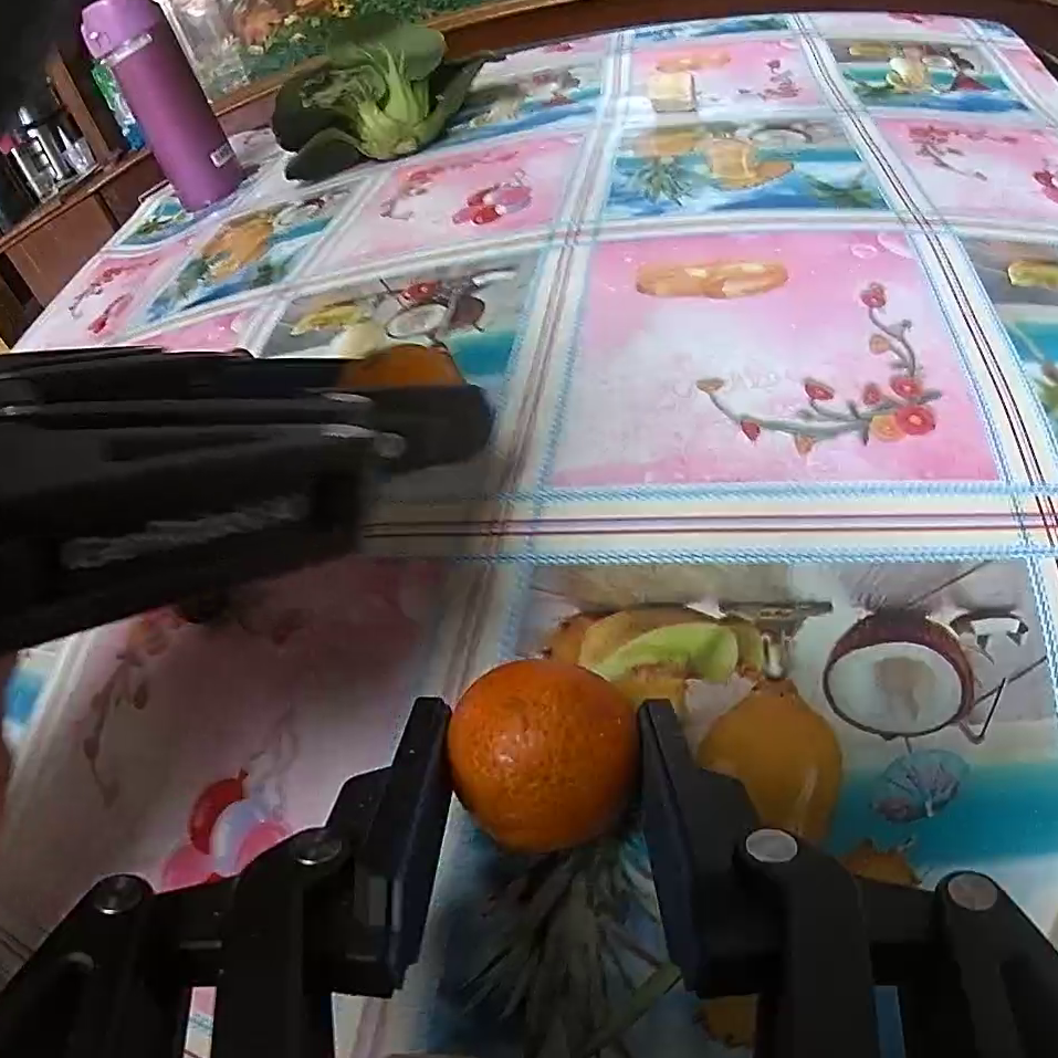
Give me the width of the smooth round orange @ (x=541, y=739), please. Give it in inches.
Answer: 1.2 inches
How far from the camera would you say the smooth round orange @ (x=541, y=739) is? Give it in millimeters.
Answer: 102 millimeters
